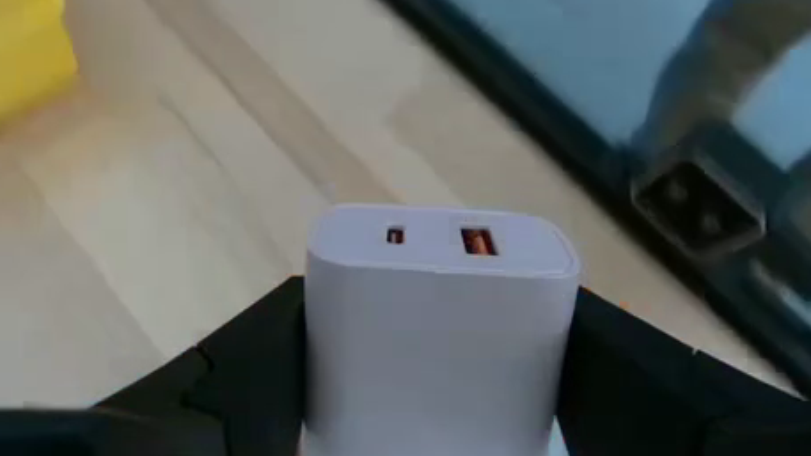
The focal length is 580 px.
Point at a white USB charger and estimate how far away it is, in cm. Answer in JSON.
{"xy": [442, 341], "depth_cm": 8.1}
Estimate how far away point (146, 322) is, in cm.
23.9
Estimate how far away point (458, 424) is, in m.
0.085
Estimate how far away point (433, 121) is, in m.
0.284
